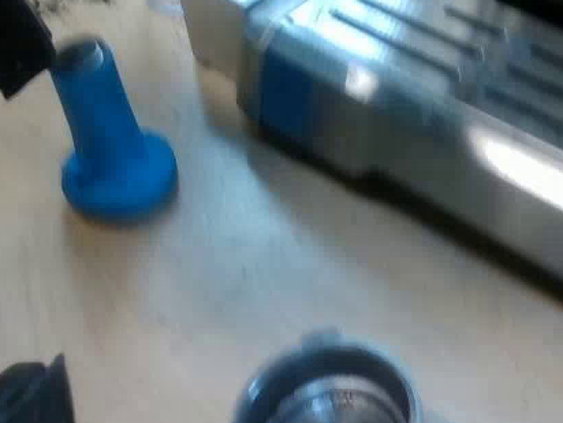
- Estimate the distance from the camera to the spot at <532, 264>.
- 33.1 cm
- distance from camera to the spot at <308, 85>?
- 34.5 cm
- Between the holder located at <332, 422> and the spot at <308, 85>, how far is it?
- 14.0 cm
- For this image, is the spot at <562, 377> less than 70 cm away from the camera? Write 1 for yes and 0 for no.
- 1
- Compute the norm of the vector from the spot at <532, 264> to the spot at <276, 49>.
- 13.7 cm
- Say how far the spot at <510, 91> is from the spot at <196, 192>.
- 14.4 cm
